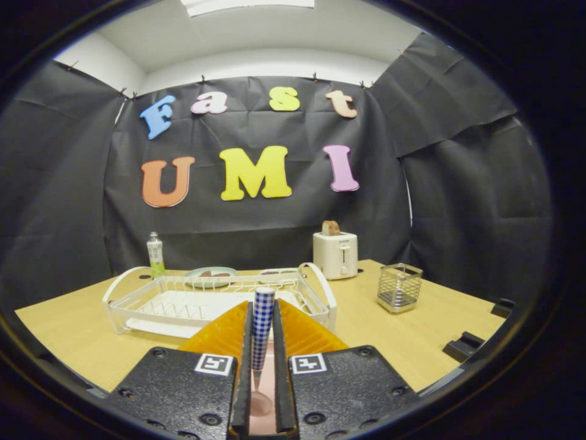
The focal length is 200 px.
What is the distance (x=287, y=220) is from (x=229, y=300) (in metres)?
0.559

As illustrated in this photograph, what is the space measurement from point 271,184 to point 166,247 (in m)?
0.628

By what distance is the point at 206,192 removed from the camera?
2.834 feet

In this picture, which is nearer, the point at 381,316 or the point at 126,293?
the point at 381,316

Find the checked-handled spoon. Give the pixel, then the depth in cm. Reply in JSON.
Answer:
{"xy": [262, 323], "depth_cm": 11.1}

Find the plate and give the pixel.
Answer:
[210,275]

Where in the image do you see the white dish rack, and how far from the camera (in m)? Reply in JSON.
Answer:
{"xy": [210, 299], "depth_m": 0.421}

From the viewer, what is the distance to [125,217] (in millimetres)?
750

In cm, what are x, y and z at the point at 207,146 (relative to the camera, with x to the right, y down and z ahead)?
(-42.3, -44.2, 87.9)

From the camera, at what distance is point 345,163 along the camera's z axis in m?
0.997

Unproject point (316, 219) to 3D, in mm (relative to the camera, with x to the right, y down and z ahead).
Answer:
(114, -5, 950)

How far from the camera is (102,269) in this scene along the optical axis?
62.9 centimetres

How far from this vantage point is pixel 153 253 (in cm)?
55.3

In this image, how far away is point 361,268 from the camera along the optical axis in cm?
73.9

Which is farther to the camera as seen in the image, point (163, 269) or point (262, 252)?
point (262, 252)

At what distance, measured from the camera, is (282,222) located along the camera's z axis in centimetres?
91.9

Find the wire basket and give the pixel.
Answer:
(399, 287)

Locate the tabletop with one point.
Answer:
[74,336]

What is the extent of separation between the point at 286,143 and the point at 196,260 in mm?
804

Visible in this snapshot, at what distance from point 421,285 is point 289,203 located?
695mm

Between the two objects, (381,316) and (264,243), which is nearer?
(381,316)

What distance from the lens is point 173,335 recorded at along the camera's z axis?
21.2cm
